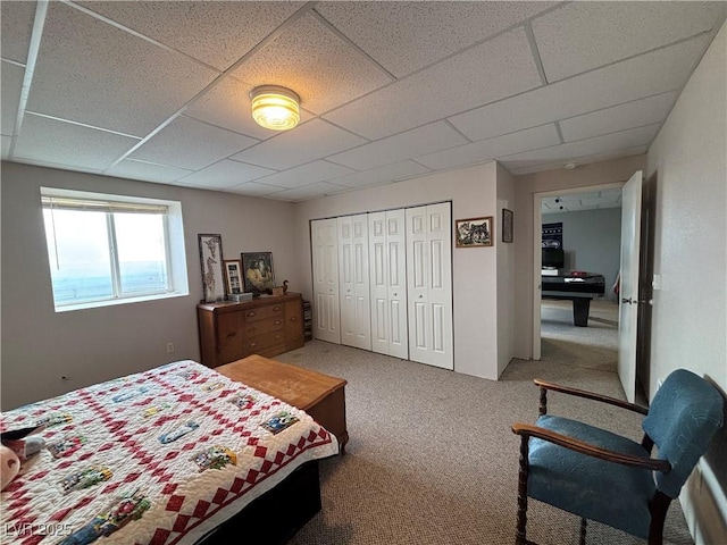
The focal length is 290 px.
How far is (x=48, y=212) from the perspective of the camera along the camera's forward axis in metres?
2.90

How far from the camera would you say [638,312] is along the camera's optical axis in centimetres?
266

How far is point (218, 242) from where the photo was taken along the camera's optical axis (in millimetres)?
3988

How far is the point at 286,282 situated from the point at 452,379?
2.94 metres

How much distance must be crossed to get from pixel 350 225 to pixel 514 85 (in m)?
2.91

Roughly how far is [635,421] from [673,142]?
2.07m

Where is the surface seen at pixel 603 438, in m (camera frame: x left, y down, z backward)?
(-1.16, 0.80, -1.41)

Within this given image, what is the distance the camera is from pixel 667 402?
133cm

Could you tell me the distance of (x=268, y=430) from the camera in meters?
1.41

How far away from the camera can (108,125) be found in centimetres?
189

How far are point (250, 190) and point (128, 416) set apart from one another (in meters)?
3.06

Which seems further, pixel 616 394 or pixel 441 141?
pixel 616 394

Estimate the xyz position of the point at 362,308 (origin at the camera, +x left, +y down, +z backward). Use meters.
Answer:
(0.01, 0.52, -4.27)

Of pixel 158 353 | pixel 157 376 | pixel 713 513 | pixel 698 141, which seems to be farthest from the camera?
pixel 158 353

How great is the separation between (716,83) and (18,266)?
4.80m

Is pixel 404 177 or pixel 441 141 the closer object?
pixel 441 141

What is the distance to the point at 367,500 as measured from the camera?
5.51ft

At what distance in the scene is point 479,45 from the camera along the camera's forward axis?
1.26m

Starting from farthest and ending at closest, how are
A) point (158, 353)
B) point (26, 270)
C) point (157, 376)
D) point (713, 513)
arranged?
1. point (158, 353)
2. point (26, 270)
3. point (157, 376)
4. point (713, 513)

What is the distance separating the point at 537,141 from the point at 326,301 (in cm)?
346

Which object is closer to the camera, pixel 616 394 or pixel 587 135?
pixel 587 135

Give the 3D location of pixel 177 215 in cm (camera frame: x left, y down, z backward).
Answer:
(232, -72, -365)

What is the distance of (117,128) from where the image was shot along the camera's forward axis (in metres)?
1.95
